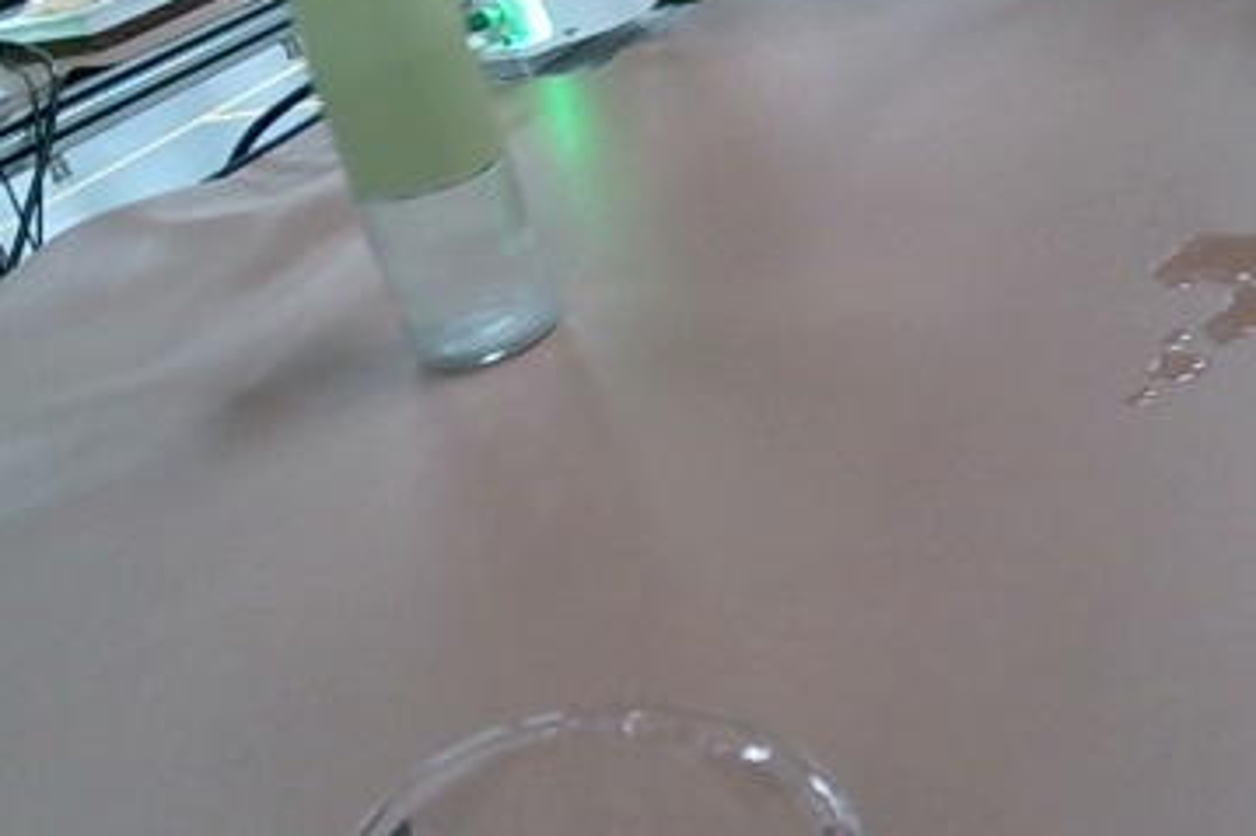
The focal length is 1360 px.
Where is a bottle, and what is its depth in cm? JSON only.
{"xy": [400, 82], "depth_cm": 54.7}
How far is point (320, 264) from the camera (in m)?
0.778
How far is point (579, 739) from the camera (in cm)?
15.7
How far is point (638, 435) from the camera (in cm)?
51.5
